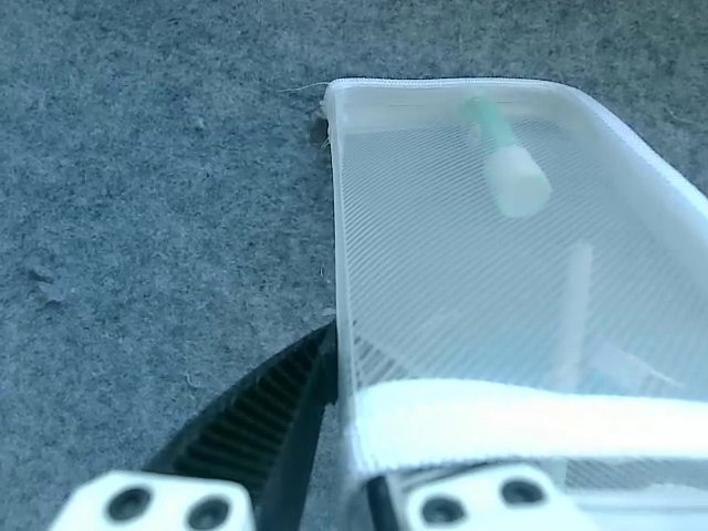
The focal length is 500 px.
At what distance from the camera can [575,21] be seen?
0.871 feet

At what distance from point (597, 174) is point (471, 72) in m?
0.087

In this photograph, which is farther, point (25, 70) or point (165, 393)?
point (25, 70)

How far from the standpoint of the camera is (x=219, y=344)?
9.98 inches

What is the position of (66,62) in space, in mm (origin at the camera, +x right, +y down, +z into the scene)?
(-159, -112, 279)

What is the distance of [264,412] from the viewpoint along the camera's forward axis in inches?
3.99

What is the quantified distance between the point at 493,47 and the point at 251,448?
0.247 metres

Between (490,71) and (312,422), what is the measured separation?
22.1 cm

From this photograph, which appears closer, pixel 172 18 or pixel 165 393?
pixel 165 393

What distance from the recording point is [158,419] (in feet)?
0.821

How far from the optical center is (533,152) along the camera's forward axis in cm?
22.9

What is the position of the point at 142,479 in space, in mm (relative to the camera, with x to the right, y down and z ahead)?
(-32, 33, 77)

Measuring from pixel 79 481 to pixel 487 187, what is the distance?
9.50 inches

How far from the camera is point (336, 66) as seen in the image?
0.885 ft

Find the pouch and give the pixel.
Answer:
(464, 289)

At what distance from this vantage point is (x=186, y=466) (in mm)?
83

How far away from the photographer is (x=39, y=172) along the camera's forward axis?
0.271m
